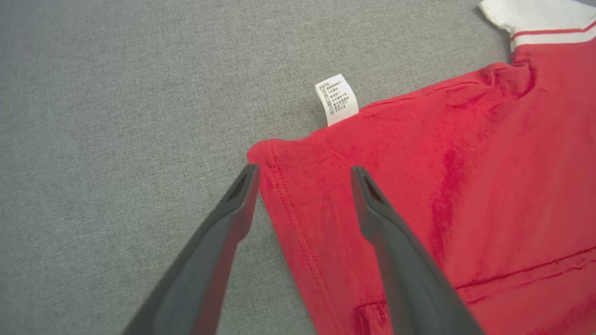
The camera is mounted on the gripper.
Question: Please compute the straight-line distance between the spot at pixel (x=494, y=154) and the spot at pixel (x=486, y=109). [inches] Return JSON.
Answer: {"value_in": 1.5}

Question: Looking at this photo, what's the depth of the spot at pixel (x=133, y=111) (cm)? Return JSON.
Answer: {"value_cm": 17.0}

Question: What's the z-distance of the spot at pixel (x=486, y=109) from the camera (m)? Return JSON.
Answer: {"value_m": 0.181}

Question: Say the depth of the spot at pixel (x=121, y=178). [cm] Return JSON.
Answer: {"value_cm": 15.9}

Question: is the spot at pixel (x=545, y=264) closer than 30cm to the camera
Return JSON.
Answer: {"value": true}

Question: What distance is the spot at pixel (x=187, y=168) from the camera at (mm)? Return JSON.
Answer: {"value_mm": 162}

